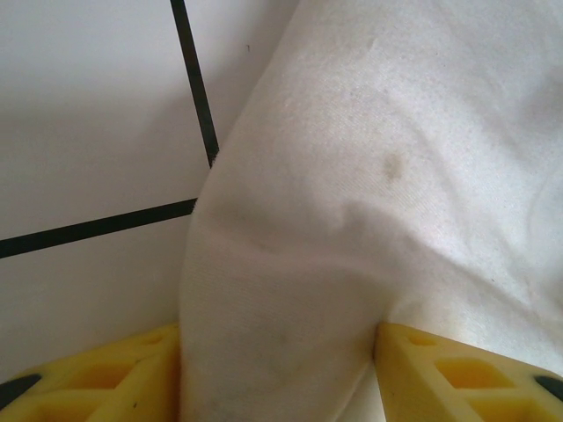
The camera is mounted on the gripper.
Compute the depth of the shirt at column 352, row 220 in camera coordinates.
11.2 cm

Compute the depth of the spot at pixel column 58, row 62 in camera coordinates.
8.4 cm

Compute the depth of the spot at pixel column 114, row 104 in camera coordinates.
8.9 cm

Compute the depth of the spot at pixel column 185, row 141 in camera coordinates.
9.6 cm

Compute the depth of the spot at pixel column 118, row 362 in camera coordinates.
7.1 cm

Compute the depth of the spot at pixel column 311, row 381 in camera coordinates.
9.8 cm

